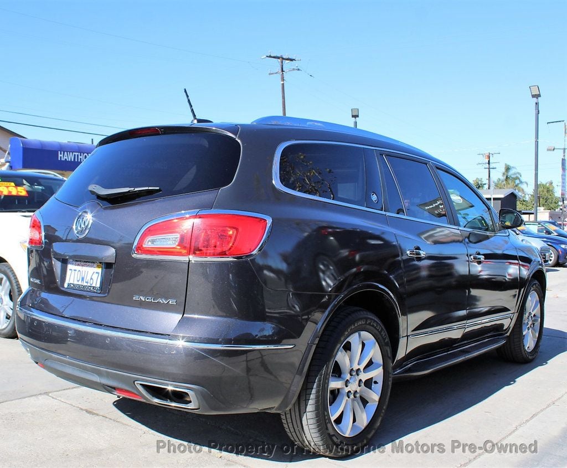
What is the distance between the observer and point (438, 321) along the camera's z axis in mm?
3951

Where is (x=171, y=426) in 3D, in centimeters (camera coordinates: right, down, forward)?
(-70, 121, 355)

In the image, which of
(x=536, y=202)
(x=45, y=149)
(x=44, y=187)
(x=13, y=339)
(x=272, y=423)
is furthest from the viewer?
(x=536, y=202)

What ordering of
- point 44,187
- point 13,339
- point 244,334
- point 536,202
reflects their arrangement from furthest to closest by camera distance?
point 536,202, point 44,187, point 13,339, point 244,334

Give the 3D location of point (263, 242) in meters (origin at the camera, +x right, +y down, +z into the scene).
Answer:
(-0.09, 0.04, 2.73)

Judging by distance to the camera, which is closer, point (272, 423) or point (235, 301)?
point (235, 301)

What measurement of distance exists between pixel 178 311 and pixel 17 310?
1332mm

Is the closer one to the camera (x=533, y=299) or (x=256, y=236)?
(x=256, y=236)

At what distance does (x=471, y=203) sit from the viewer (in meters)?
4.89

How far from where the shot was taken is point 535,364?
5543mm

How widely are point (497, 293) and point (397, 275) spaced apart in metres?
1.66

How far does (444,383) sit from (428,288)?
56.5 inches

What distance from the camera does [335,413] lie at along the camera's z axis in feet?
10.1

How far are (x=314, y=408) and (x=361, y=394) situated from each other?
1.47 ft

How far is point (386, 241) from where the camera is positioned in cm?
347

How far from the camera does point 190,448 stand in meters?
3.24

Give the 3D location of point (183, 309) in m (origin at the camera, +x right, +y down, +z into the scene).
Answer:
(-0.47, 0.36, 2.66)

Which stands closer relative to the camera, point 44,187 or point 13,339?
point 13,339

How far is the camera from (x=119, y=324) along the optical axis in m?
2.77

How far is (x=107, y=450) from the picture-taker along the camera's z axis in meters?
3.14

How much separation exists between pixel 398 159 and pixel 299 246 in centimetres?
154

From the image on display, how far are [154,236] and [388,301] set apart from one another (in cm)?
149

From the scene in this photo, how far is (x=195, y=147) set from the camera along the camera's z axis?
304 cm
